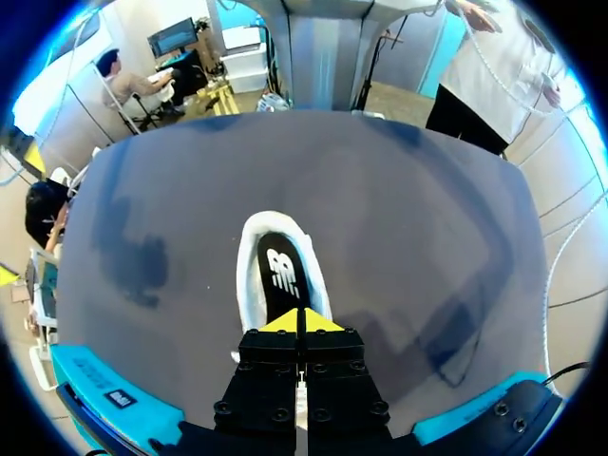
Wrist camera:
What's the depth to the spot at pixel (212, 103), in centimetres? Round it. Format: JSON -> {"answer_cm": 159}
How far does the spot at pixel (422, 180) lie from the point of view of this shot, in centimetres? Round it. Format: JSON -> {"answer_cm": 34}
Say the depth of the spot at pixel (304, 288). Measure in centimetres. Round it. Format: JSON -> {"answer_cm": 22}
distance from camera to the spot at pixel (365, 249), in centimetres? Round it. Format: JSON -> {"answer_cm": 29}
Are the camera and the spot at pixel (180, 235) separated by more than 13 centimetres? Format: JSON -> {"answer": true}
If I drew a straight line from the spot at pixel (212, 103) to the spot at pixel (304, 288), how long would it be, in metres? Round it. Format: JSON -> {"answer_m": 2.15}
